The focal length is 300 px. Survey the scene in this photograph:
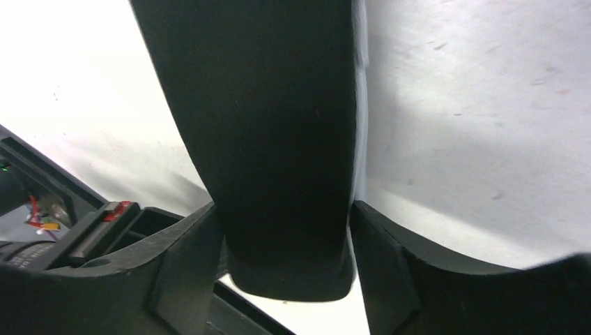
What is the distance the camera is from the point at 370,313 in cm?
11.2

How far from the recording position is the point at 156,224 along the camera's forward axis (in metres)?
0.207

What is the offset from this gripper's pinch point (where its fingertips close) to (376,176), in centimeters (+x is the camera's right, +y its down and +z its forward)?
(4.7, -1.3, 1.1)

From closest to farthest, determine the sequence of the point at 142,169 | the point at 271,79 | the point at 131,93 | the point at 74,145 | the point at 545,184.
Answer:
the point at 271,79 < the point at 545,184 < the point at 131,93 < the point at 142,169 < the point at 74,145

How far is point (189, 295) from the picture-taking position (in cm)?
9.7

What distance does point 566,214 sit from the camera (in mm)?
125

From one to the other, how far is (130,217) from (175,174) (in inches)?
2.27

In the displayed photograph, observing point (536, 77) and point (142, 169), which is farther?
point (142, 169)

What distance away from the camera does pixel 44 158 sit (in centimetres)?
36.8

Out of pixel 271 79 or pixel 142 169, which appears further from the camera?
pixel 142 169

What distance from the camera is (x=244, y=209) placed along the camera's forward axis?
5.22 inches

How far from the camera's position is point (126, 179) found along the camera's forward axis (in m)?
0.294

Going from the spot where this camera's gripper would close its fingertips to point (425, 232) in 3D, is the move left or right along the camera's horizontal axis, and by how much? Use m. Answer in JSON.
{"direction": "right", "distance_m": 0.074}

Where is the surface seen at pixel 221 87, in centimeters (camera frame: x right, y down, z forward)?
(-2.5, -2.7, 10.4)

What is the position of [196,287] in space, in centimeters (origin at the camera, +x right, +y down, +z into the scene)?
(-3.3, 4.1, 10.3)

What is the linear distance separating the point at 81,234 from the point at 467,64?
21.8cm

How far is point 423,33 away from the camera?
0.118m

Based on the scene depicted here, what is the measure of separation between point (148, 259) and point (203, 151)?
54 millimetres

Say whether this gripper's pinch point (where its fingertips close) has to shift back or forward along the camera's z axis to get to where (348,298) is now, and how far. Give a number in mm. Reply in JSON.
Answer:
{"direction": "forward", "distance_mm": 72}

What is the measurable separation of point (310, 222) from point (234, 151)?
0.046 m

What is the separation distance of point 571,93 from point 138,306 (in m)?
0.149

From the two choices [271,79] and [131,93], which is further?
[131,93]

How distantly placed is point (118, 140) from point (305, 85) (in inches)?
8.96

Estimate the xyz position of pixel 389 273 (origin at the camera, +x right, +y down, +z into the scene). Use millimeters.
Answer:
(29, 32, 91)

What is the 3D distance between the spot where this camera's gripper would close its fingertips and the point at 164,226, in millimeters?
106

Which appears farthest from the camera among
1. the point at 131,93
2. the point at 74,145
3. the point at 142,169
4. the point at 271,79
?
the point at 74,145

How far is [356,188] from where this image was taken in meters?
0.167
